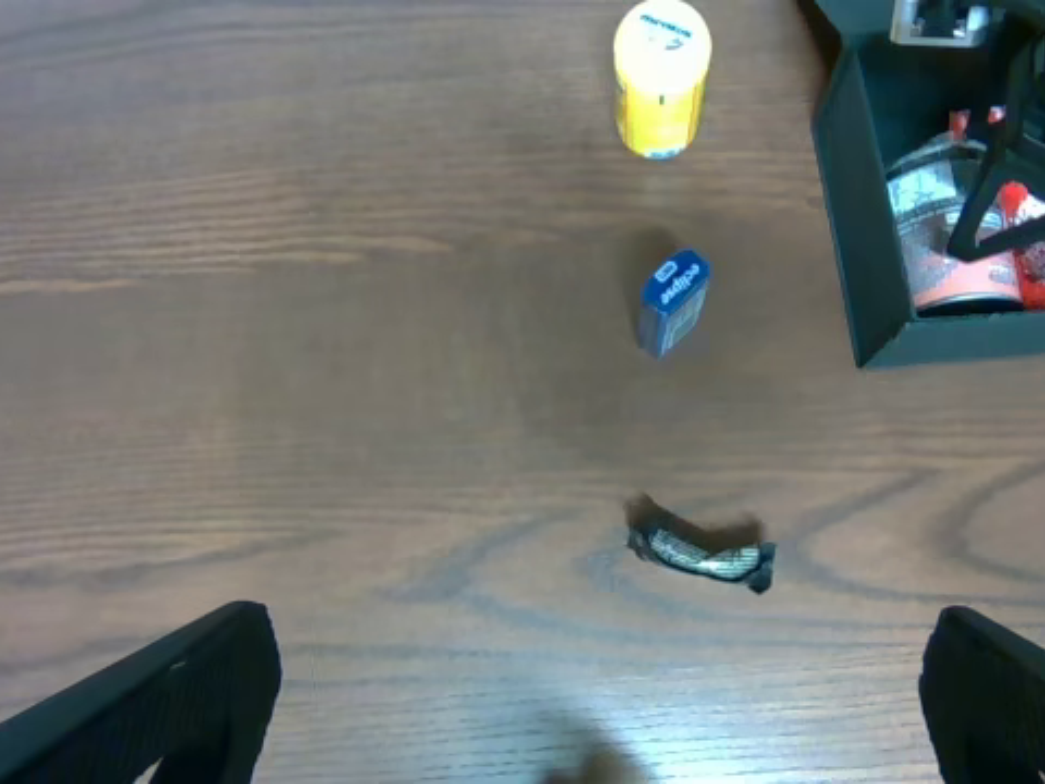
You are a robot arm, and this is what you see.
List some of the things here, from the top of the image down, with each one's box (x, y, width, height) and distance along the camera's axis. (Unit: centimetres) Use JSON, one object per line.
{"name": "yellow bottle", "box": [614, 0, 98, 159], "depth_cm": 40.4}
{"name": "small blue box", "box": [638, 250, 72, 107], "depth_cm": 37.7}
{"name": "black wrapped candy", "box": [627, 497, 148, 98], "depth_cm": 38.4}

